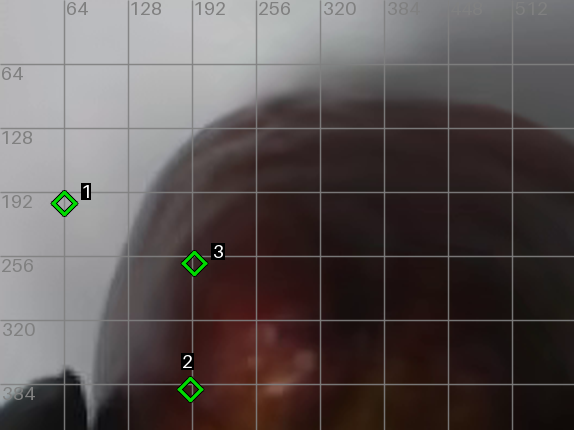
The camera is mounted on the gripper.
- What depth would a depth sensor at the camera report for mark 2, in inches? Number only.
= 3.9
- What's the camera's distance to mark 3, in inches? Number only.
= 4.0
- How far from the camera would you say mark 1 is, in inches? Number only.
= 6.9
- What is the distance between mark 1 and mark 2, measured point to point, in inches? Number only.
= 3.3
